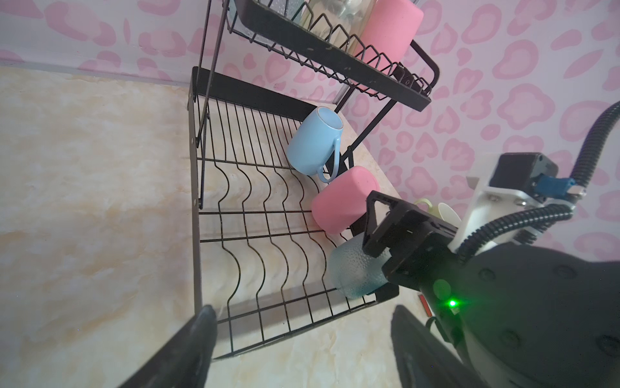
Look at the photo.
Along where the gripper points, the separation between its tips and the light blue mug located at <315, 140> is 12.6 inches.
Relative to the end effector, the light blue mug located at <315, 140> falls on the right.
